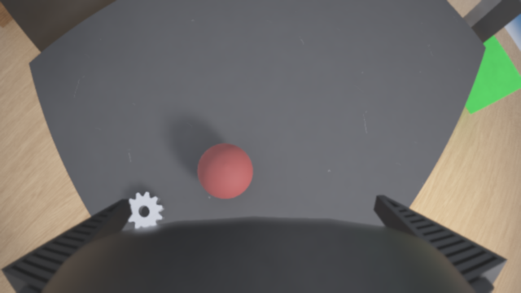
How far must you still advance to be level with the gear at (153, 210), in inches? 5.0 in in the pointing direction.
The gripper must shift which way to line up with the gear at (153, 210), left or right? From what I can see, left.
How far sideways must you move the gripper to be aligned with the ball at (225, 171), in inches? About 1.0 in left.
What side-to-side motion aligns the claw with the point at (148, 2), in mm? Probably 171 mm left.
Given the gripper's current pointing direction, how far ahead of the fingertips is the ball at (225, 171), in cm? Roughly 12.0 cm ahead of the tips.
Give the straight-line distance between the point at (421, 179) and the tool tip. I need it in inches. About 13.3 in from the point at (421, 179).
